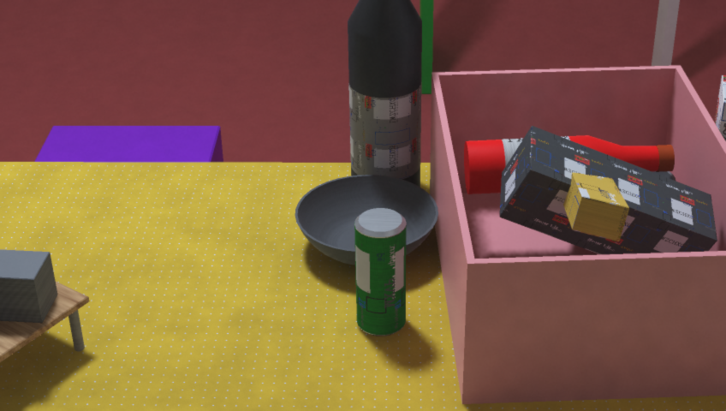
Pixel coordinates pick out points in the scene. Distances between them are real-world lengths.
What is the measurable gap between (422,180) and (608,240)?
366 mm

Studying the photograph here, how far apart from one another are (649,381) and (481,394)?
0.166 m

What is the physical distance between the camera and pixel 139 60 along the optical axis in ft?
12.744

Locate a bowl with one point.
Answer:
[354,197]

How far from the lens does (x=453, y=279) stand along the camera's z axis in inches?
48.90

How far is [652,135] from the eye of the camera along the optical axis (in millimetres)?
1485

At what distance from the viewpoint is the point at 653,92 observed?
1.453 meters

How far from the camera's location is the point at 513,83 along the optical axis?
1440mm

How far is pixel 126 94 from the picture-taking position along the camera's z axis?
12.066 feet

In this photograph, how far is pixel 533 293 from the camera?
1.119 metres

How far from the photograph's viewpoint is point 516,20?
410.4 centimetres

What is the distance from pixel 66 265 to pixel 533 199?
0.559m

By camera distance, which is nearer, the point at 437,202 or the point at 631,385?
the point at 631,385

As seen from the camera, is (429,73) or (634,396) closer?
(634,396)

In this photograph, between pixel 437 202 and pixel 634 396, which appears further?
pixel 437 202

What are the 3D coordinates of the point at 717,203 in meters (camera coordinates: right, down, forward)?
(0.383, -0.002, 1.293)

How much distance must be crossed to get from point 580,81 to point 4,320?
28.21 inches

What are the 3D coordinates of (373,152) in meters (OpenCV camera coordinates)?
(0.013, -0.064, 1.458)
